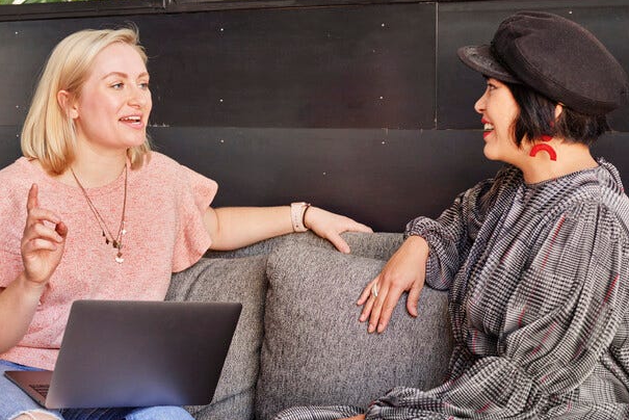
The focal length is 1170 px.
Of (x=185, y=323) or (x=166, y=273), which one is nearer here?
(x=185, y=323)

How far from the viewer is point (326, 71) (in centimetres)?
302

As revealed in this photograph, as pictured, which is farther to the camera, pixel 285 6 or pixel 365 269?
pixel 285 6

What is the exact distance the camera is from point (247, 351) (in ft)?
8.40

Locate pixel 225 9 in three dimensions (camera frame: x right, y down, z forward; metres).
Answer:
(-0.24, -0.54, 3.14)

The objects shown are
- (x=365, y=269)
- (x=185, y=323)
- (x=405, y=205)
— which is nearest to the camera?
(x=185, y=323)

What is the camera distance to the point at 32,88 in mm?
3463

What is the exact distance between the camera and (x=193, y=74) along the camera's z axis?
10.5 ft

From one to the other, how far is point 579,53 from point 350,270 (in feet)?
2.18

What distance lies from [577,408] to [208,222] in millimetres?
1048

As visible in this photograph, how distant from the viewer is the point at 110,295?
8.20 ft

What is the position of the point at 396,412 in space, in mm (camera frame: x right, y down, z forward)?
(144, 355, 2089)

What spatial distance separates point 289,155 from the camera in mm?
3086

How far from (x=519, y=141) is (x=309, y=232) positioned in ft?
2.33

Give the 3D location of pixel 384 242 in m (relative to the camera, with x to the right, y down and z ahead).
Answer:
(0.16, 0.07, 2.67)

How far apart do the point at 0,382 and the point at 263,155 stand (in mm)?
1073

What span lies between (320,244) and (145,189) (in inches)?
16.8

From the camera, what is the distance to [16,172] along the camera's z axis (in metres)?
2.52

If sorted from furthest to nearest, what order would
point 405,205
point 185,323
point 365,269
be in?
point 405,205 → point 365,269 → point 185,323

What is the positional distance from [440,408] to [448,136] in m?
0.97

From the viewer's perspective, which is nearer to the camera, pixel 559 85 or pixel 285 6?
pixel 559 85

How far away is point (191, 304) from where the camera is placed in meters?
2.07

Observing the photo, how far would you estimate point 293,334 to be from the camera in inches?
96.7
